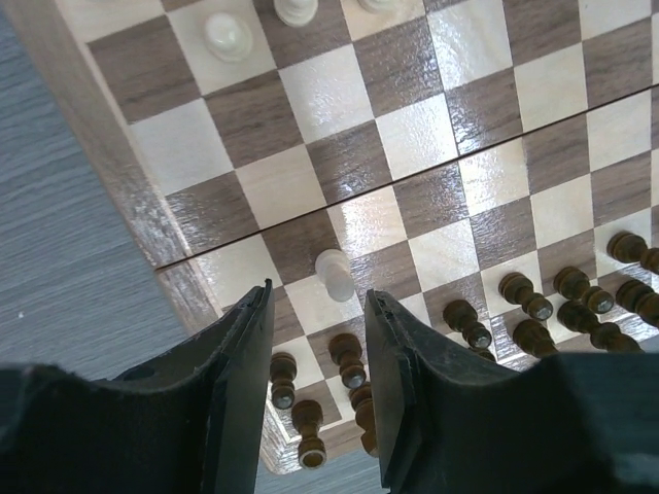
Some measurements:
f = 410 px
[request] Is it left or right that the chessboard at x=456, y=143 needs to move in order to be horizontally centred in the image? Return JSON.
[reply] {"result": "left"}
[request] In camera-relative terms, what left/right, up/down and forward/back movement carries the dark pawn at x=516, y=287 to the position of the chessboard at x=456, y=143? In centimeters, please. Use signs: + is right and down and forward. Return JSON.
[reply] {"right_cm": -3.6, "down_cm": -6.4, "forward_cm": -2.2}
